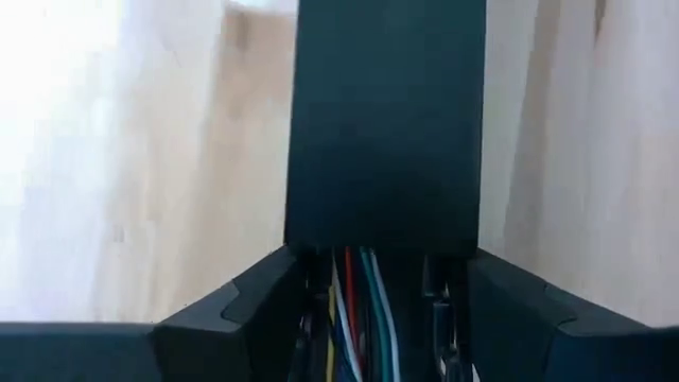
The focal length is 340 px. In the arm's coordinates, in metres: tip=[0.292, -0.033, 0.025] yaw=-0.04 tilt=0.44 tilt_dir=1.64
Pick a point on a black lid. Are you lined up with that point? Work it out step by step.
Black lid: pixel (385, 163)
Spot straight below the gripper: (374, 254)
Gap right in the image: about 0.002 m
Gap up in the image: about 0.025 m
Image right, in the arm's axes = (cos(yaw), sin(yaw)) = (cos(-0.04), sin(-0.04)) = (0.999, -0.040)
Image up, in the arm's axes = (-sin(yaw), cos(yaw)) = (0.040, 0.999)
Move = gap right * image right + gap up * image up = 0.002 * (0.999, -0.040) + 0.025 * (0.040, 0.999) = (0.003, 0.025) m
New position = tip + move = (0.292, -0.033) + (0.003, 0.025) = (0.295, -0.008) m
Length of the move = sqrt(0.003^2 + 0.025^2) = 0.025 m
Lined up (within 0.02 m)? 0.025 >= 0.02, so no
